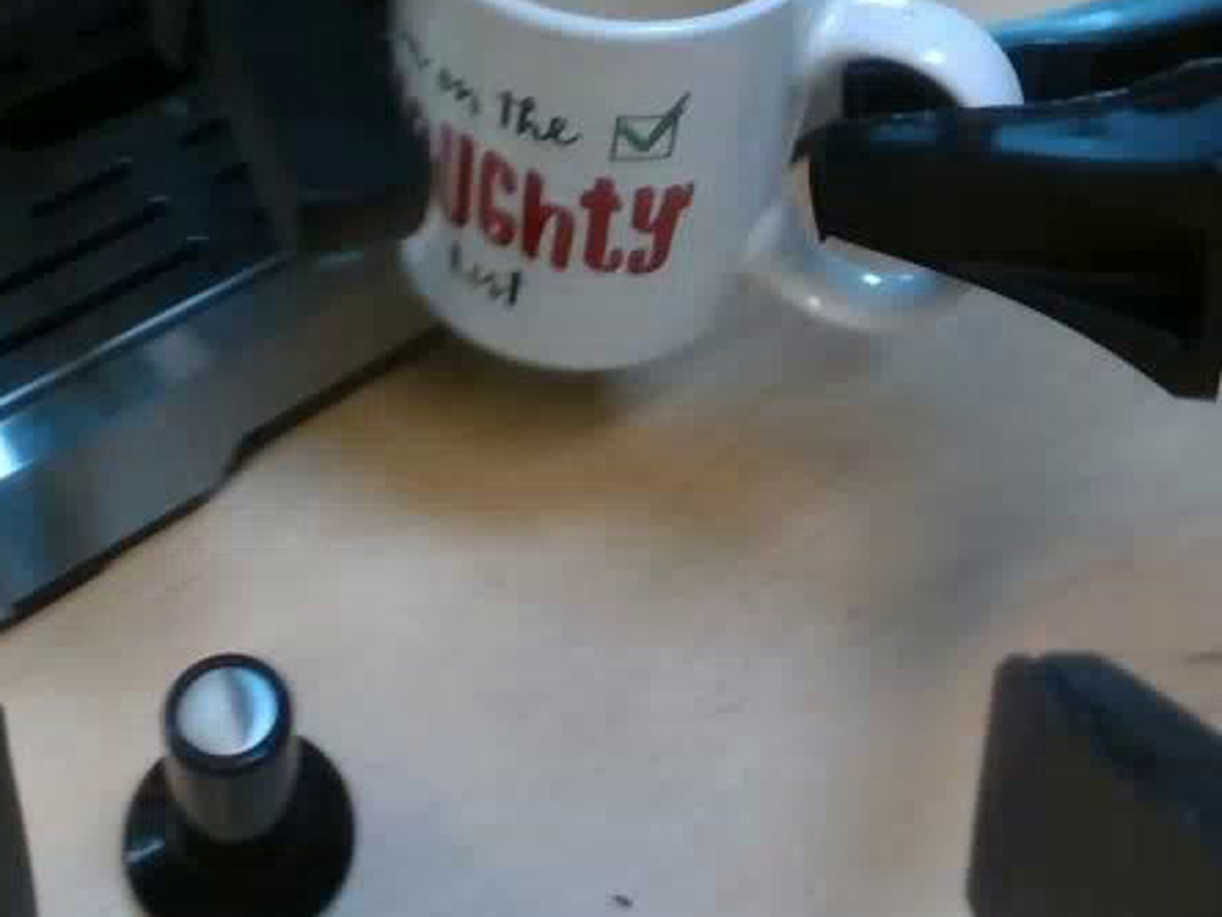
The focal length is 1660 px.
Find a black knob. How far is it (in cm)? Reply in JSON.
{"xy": [238, 797], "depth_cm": 31.3}
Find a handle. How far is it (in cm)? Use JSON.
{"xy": [915, 53], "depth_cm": 28.7}
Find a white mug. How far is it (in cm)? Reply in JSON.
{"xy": [620, 53], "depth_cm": 27.7}
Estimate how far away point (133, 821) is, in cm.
35.7
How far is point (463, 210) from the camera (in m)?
0.330
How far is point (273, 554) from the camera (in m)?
0.405
